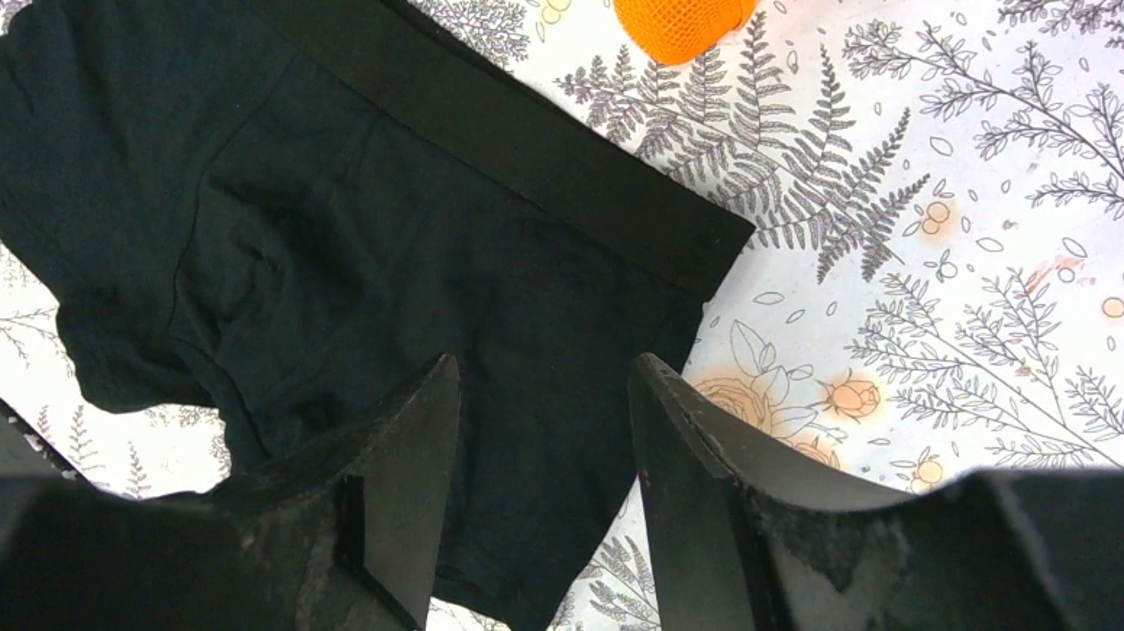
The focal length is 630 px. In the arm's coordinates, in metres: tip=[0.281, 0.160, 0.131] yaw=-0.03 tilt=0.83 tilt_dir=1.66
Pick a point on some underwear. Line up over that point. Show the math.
Underwear: pixel (303, 210)
Where the gripper would land: (581, 319)
Error right in the picture ≈ -0.124 m
Error up in the picture ≈ 0.048 m
Picture right, in the arm's axes = (cos(yaw), sin(yaw)) = (cos(-0.03), sin(-0.03)) = (1.000, -0.030)
Picture up, in the arm's axes = (-sin(yaw), cos(yaw)) = (0.030, 1.000)
Move = error right × picture right + error up × picture up = -0.124 × (1.000, -0.030) + 0.048 × (0.030, 1.000) = (-0.123, 0.052) m
Goal = tip + move = (0.281, 0.160) + (-0.123, 0.052) = (0.158, 0.212) m
Distance to move = √((-0.123)² + 0.052²) = 0.134 m
Lined up before moving (within 0.02 m)? 0.134 ≥ 0.02, so no
